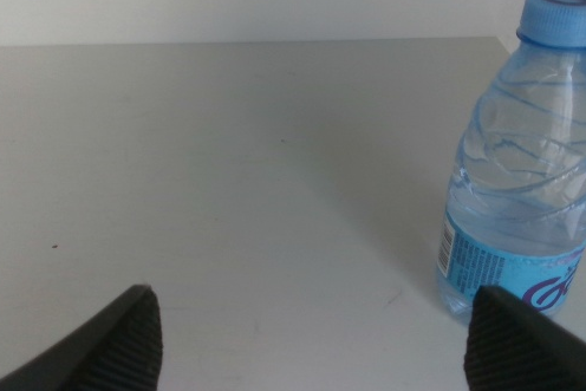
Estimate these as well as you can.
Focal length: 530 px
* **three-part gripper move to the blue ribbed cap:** Right: 93 mm, up: 57 mm, forward: 100 mm.
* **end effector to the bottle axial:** 106 mm.
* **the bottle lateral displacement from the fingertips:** Right: 91 mm.
